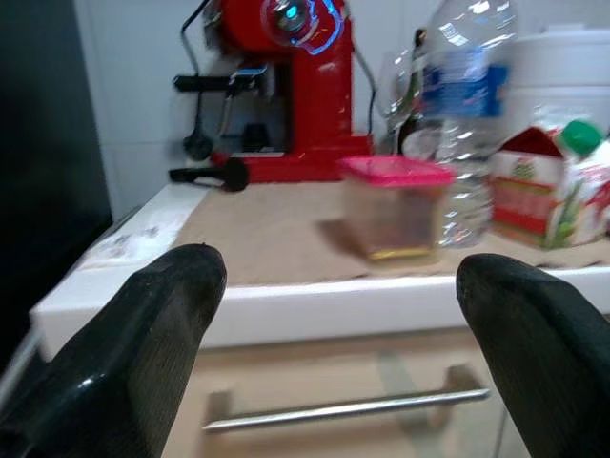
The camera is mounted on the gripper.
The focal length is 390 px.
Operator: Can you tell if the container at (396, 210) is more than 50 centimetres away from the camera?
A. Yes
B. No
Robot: B. No
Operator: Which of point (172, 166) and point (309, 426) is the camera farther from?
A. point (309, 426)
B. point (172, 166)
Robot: B. point (172, 166)
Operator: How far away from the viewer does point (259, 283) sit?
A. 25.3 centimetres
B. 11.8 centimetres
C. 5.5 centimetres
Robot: A. 25.3 centimetres
